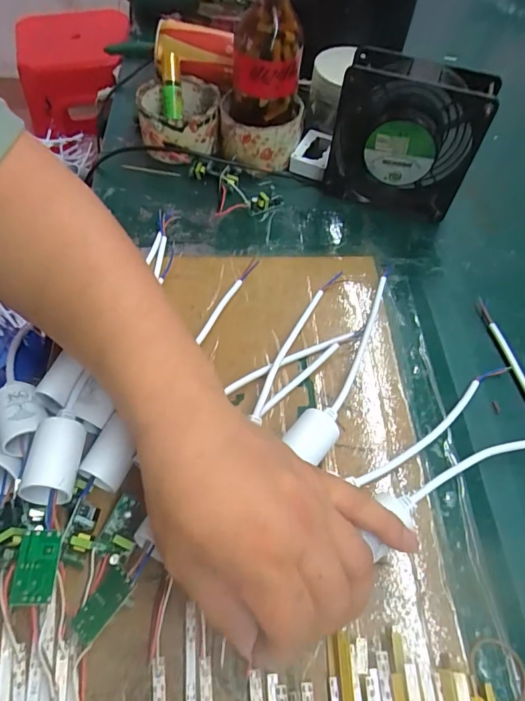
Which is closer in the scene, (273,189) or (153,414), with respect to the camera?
(153,414)

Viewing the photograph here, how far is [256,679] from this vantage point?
0.231 metres

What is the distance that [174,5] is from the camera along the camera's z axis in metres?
0.575

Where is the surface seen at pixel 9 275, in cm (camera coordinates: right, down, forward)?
(-15.0, -4.4, 26.5)

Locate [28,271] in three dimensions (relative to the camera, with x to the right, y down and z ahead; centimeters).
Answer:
(-13.5, -4.6, 25.9)

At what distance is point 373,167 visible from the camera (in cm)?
40.6

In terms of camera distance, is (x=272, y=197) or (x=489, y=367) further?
(x=272, y=197)

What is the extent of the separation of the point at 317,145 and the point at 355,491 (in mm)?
363

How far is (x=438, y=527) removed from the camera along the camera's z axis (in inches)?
11.05

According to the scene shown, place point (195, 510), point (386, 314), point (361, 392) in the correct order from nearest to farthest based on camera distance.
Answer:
point (195, 510), point (361, 392), point (386, 314)

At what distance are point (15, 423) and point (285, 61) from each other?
0.352 meters

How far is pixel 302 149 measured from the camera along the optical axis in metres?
0.452

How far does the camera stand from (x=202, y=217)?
42.7cm

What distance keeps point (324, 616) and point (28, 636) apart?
0.159m

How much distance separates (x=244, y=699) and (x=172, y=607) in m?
0.058

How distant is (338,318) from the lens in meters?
0.360

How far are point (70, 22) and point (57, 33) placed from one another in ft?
0.145

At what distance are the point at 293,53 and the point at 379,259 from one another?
0.624 ft

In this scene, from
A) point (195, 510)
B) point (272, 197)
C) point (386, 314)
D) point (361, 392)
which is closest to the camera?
point (195, 510)

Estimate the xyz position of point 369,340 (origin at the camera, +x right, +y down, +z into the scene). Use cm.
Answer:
(8.3, -0.8, 34.9)

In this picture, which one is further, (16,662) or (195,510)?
(16,662)

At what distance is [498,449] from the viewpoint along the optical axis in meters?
0.292

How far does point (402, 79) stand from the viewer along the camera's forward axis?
0.349m
